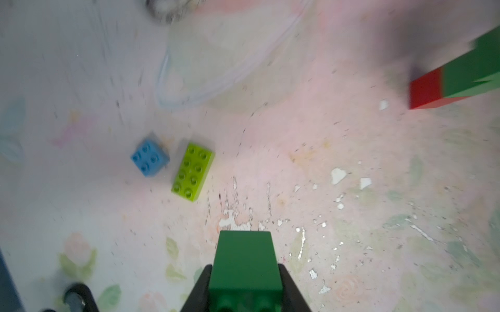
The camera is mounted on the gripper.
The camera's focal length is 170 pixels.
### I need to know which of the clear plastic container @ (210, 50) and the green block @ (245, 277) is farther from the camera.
the clear plastic container

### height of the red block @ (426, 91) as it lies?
0.029 metres

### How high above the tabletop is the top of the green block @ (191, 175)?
0.021 metres

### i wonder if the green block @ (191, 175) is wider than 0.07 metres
no

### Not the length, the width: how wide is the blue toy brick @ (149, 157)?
0.036 metres

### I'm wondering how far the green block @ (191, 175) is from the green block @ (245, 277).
0.158 metres

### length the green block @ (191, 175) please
0.062 metres

